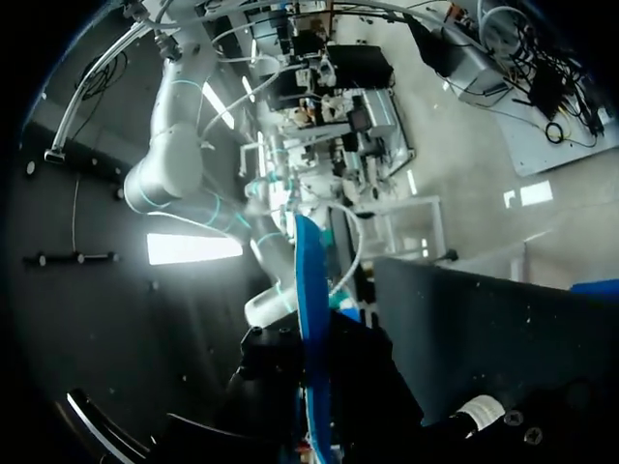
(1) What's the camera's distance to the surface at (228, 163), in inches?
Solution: Its depth is about 174 in.
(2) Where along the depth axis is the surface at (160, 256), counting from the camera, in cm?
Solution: It's about 169 cm away.
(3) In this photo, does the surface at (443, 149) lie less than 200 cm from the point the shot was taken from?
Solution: yes
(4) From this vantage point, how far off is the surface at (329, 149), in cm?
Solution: Roughly 375 cm from the viewpoint.
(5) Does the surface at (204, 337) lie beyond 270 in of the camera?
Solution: no
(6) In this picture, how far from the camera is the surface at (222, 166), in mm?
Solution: 4177 mm from the camera.
